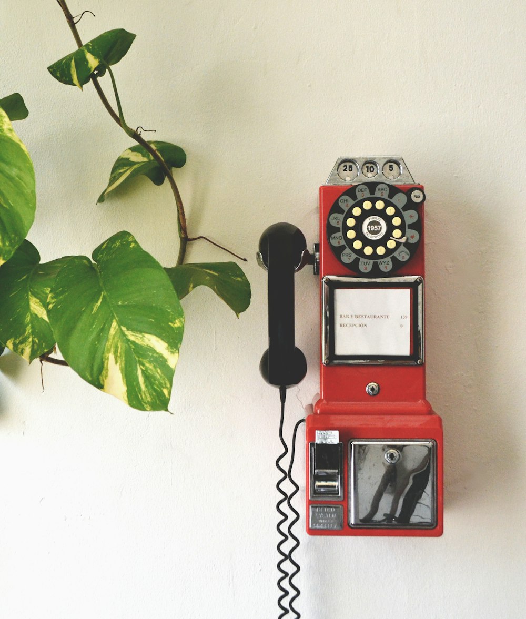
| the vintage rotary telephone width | 8 in. |
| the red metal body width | 5 in. |
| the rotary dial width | 4 in. |
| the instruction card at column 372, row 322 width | 4 in. |
